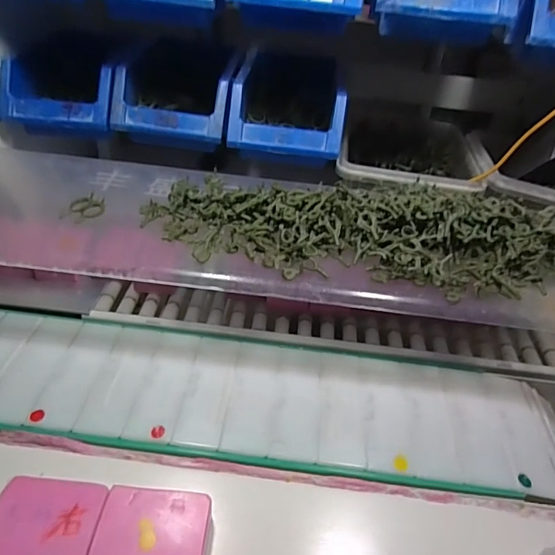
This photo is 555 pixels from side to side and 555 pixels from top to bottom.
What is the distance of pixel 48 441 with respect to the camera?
13.58 inches

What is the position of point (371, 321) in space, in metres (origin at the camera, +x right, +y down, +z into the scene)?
(0.099, 0.046, 0.483)

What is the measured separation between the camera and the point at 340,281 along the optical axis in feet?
1.225

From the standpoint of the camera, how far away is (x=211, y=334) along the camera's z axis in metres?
0.440

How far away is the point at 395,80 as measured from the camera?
0.593 meters

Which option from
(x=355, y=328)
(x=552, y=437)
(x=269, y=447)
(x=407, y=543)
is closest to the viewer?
(x=269, y=447)

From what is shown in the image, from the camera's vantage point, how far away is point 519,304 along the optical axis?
0.371 m

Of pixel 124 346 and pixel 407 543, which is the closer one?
pixel 124 346

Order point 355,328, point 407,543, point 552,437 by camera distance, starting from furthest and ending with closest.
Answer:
point 407,543 → point 355,328 → point 552,437

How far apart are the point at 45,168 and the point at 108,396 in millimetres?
250

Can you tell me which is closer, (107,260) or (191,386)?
(191,386)

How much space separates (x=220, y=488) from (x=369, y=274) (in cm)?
56.4

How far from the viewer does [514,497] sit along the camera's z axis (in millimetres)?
342

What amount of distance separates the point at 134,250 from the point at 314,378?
24.0 centimetres

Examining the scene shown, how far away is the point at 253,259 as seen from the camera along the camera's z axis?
381 mm

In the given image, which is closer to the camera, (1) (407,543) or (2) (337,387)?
(2) (337,387)

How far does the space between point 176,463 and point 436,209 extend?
11.48 inches

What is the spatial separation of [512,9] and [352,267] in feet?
0.849

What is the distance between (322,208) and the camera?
395mm

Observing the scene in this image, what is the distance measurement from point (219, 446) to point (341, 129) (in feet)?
1.094

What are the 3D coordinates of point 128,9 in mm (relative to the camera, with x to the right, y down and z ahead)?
(-146, -263, 448)

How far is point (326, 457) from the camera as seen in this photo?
0.351 metres

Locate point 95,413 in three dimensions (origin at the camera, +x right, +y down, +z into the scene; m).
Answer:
(-0.144, 0.108, 0.361)
